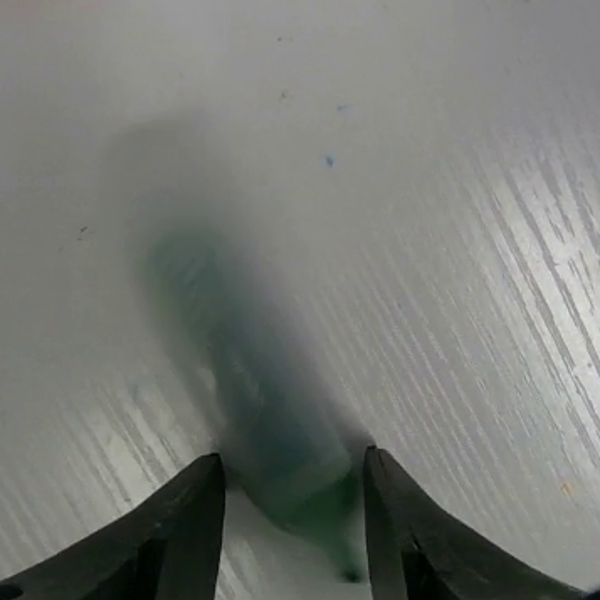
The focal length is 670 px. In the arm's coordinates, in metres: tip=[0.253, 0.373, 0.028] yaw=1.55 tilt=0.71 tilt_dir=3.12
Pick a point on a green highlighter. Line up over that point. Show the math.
Green highlighter: at (291, 463)
Spot straight below the gripper: (292, 464)
Offset right in the picture: about -0.001 m
Offset up in the picture: about 0.000 m
Picture right, in the arm's axes = (cos(yaw), sin(yaw)) = (cos(1.55), sin(1.55)) = (0.021, 1.000)
Picture up, in the arm's axes = (-sin(yaw), cos(yaw)) = (-1.000, 0.021)
Move = offset right * picture right + offset up * picture up = -0.001 * (0.021, 1.000) + 0.000 * (-1.000, 0.021) = (0.000, -0.001) m
Goal = tip + move = (0.253, 0.373) + (0.000, -0.001) = (0.253, 0.372) m
Length of the move = sqrt(0.000^2 + (-0.001)^2) = 0.001 m
Lined up to begin with (within 0.02 m)? 0.001 < 0.02, so yes
